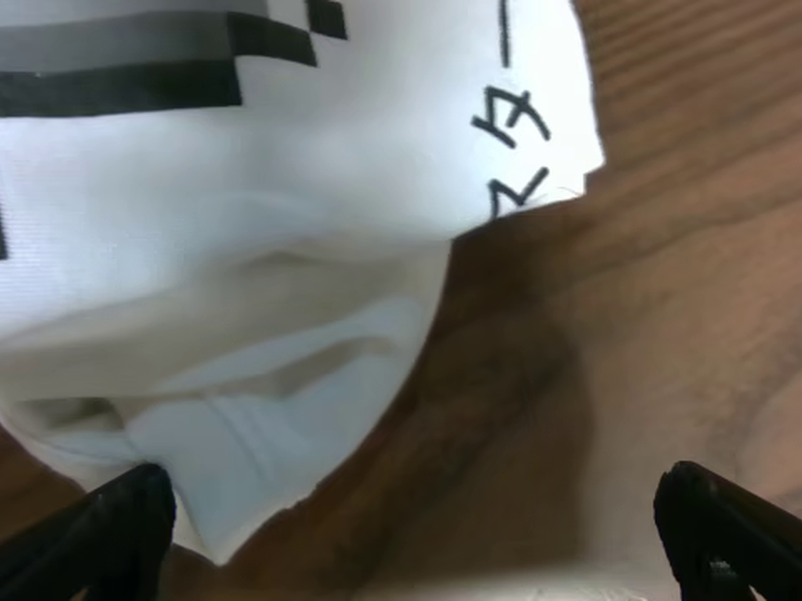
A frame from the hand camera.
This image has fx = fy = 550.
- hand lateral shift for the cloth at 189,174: left by 3 cm
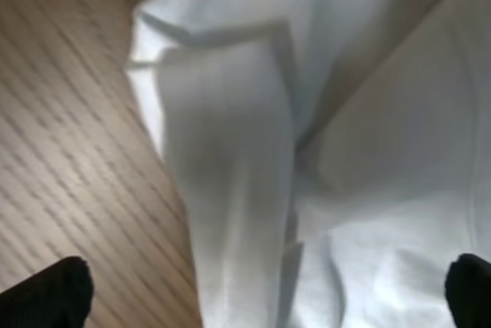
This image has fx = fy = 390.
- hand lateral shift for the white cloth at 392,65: right by 4 cm
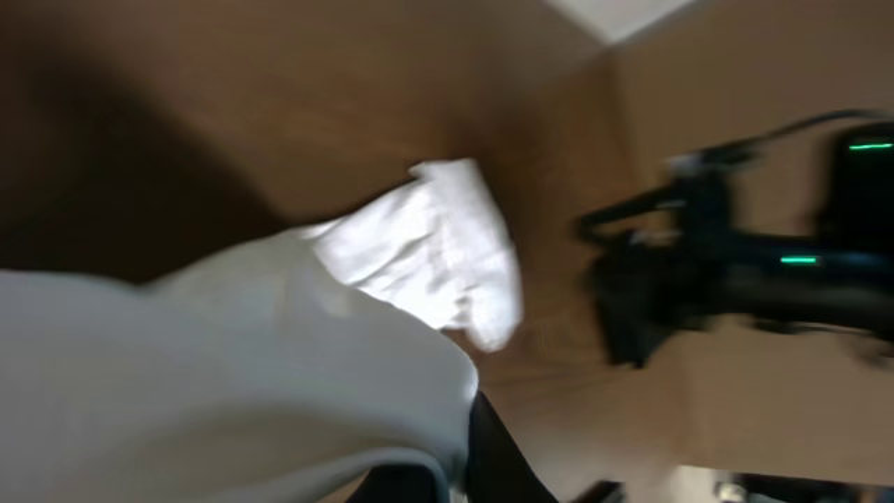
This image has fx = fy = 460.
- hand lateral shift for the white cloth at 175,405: left by 12 cm
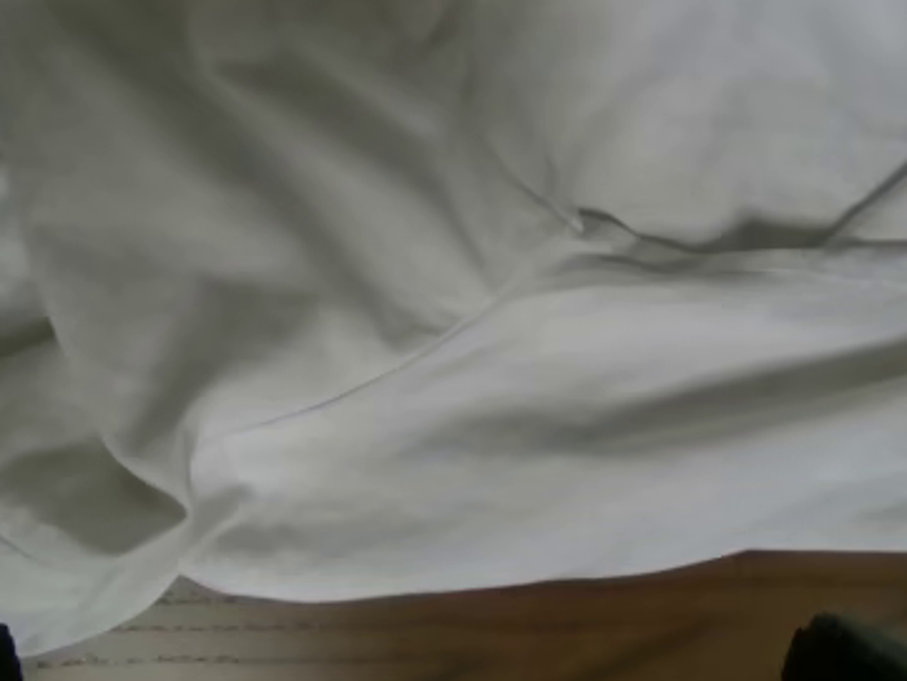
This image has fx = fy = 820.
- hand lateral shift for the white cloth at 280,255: left by 3 cm
